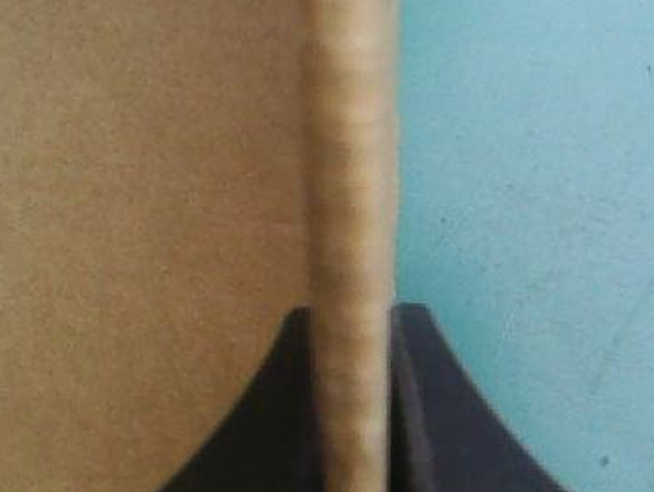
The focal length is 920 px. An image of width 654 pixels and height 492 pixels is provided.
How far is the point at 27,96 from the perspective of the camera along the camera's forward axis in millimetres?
159

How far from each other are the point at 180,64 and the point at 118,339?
0.175 feet

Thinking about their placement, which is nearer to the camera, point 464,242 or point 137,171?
point 137,171

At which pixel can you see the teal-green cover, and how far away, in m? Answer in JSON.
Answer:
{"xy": [651, 100], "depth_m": 0.408}

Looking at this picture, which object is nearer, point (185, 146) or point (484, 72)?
point (185, 146)

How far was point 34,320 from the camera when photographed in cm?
17.5

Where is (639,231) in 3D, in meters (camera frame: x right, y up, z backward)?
(0.134, 0.007, -0.396)

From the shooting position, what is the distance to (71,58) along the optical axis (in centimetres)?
15.6

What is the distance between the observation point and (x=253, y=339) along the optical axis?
171 mm

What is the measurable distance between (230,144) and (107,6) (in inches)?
1.22

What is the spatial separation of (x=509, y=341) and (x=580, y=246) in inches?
2.02

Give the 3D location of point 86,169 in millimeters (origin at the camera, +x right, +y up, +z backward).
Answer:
(-42, 14, -163)

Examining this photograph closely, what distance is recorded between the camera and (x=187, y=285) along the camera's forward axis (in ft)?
0.56

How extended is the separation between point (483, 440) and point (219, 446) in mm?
25

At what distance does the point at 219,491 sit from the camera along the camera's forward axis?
0.08 metres

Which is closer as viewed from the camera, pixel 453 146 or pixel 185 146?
pixel 185 146

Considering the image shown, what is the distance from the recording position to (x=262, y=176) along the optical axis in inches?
6.27

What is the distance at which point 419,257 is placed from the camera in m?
0.41
